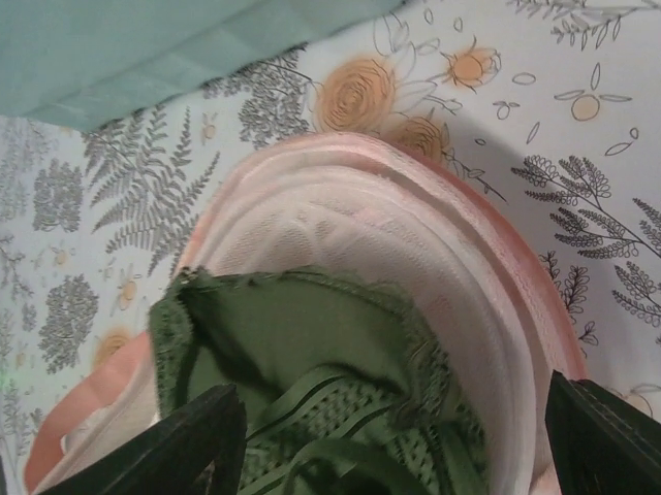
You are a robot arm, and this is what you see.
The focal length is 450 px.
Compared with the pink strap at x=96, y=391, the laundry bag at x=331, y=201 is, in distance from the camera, closer.
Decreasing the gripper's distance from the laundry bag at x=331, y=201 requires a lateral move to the left.
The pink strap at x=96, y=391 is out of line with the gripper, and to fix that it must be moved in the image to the right.
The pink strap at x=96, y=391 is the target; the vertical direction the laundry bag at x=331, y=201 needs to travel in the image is down.
